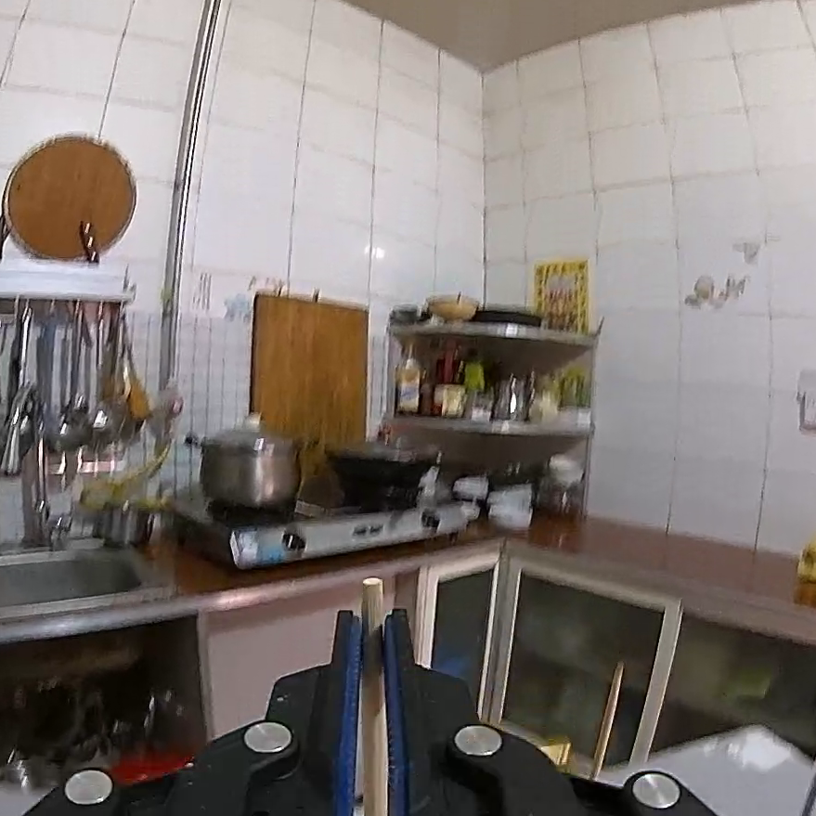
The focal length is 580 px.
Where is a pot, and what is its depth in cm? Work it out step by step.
Location: (249, 468)
Endpoints: (200, 481), (298, 451)
Apparent size = sqrt((298 - 200)**2 + (481 - 451)**2) = 102 px
True size ~ 24.1 cm
Depth = focal length * true size / apparent size = 580 * 24.1 / 102 = 137.0 cm
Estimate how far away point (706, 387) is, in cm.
162.6
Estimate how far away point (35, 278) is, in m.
1.17
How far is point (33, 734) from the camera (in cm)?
117.1
